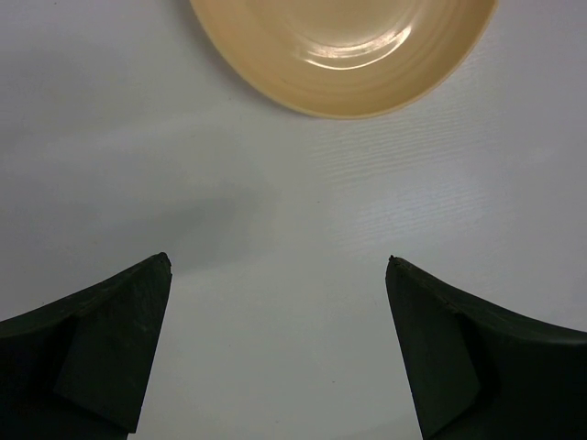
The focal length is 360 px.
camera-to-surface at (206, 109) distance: 24 cm
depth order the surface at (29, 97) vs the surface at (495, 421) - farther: the surface at (29, 97)
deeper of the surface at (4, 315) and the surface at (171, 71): the surface at (4, 315)
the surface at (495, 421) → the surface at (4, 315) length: 32 cm
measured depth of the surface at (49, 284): 26 cm
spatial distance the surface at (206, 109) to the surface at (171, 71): 3 cm
